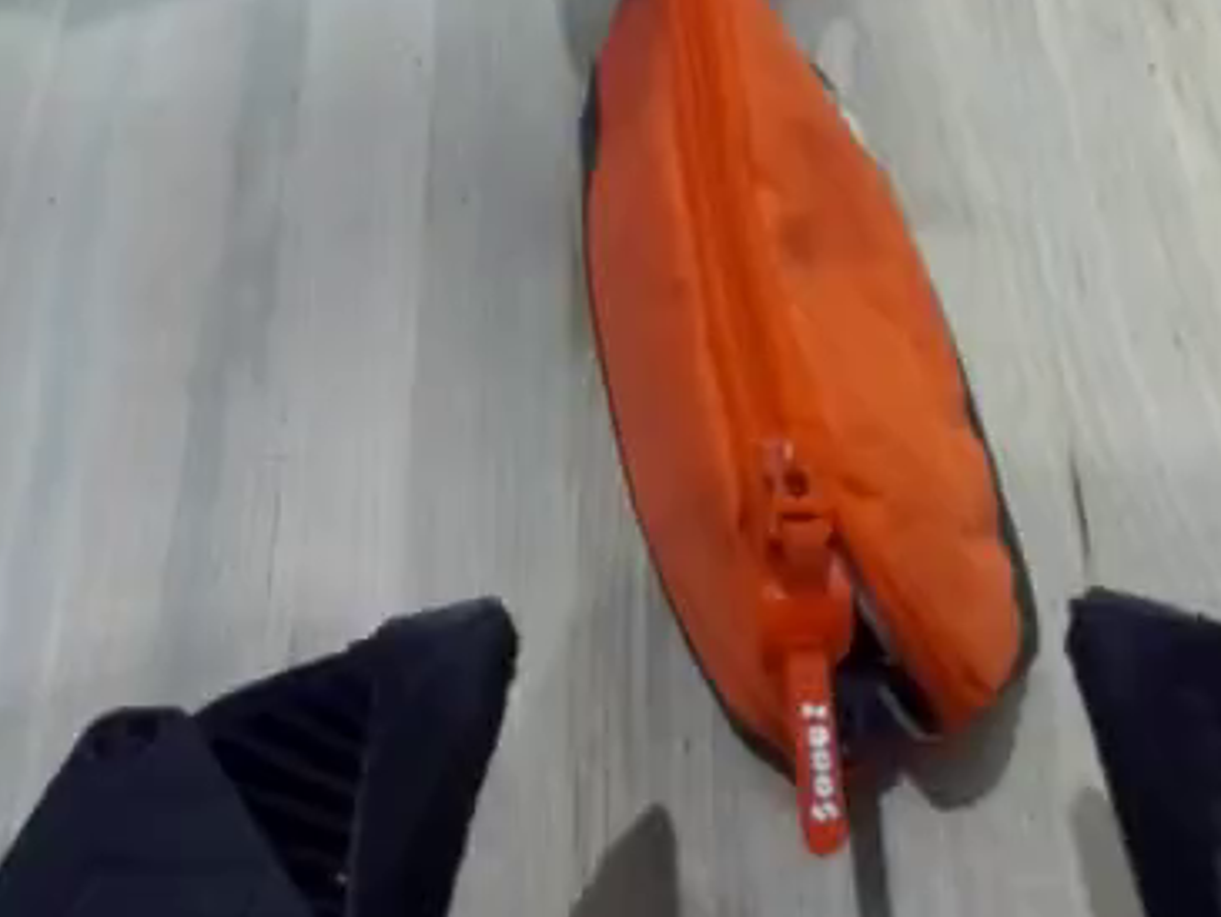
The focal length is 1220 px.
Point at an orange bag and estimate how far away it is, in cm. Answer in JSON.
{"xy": [804, 443], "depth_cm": 23.5}
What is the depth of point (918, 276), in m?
0.297
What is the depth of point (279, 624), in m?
0.328
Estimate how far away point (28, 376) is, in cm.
37.1
